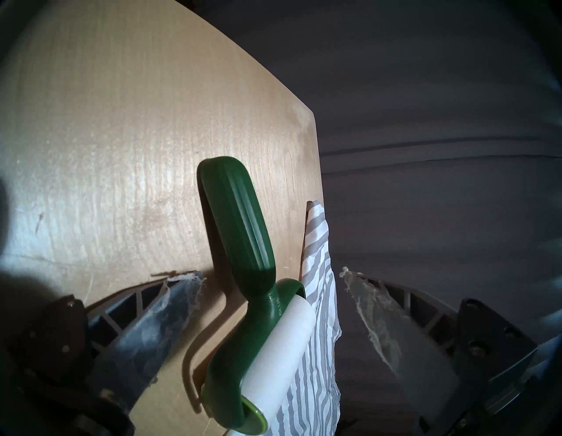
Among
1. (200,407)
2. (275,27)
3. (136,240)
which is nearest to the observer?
(136,240)

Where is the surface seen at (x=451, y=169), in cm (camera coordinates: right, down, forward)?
(72.1, -19.7, 79.0)

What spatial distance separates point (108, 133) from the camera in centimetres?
7.8

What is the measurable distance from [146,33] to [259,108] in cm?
12.3

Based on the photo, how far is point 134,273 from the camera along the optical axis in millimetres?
87

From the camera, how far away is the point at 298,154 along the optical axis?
12.01 inches

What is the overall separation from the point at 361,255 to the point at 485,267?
0.580 meters

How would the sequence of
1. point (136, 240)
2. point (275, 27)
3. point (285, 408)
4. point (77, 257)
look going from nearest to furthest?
point (77, 257), point (136, 240), point (285, 408), point (275, 27)

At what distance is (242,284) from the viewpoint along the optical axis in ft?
0.423

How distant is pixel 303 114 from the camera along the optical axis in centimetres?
34.9

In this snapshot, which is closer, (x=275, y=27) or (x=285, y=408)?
(x=285, y=408)

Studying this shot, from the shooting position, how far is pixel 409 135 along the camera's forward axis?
2.667 feet

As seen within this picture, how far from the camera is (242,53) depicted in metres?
0.174

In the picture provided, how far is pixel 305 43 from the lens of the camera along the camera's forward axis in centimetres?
87.2

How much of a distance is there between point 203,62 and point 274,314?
170 mm

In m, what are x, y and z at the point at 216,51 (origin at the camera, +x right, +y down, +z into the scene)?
(-0.044, -0.120, 0.140)

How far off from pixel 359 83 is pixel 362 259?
0.800 m

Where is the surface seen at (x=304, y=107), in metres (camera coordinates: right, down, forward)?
(0.046, -0.189, 0.359)

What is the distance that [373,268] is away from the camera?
1.014m

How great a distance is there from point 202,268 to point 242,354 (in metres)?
0.053

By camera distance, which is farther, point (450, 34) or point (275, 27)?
point (275, 27)

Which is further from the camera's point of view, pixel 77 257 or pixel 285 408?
pixel 285 408

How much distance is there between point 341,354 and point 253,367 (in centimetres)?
134.9
